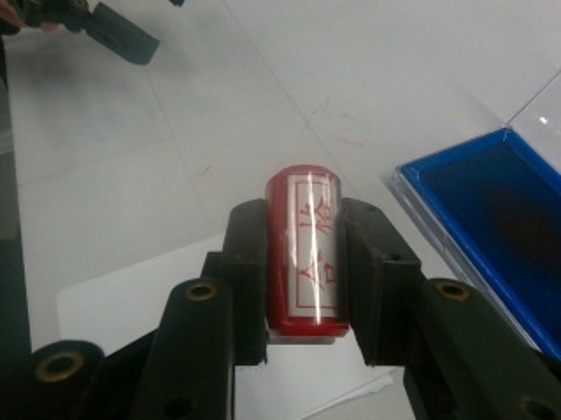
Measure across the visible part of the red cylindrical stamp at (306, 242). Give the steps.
Actual size ≈ 4.3 cm
Opposite edges: (306, 165), (308, 336)
Size in pixels = sqrt((308 - 306)^2 + (336 - 165)^2) = 171 px
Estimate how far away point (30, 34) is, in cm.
33.9
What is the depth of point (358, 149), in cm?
26.0
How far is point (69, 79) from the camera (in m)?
0.306
